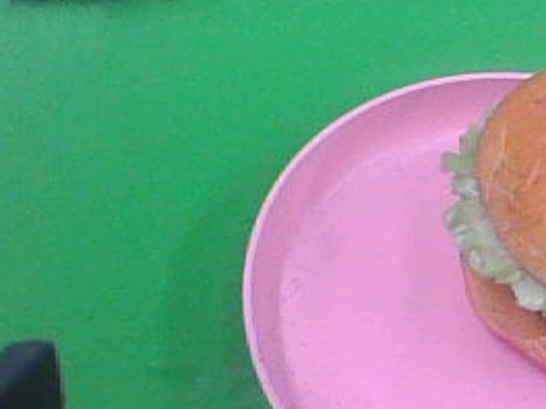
What's the distance to the pink plate located at column 367, row 354 from the camera position (centimetres)? Round it. 40
Now find how far the spot at pixel column 243, row 85 is from the pink plate located at column 367, row 354. Report lengths in centimetres. Round it. 16
Depth to the spot at pixel column 387, row 273, please. Report lengths in centimetres. Round it. 43
How far away does the spot at pixel column 329, row 292 sit from the point where this was shot (centimetres)? Round it. 42
what is distance of the spot at pixel column 187, row 151 to the camera
Report lengths in centimetres. Round it. 48
How far from the camera would you say the spot at pixel column 193, row 96 is (centimetres)? Round it. 50
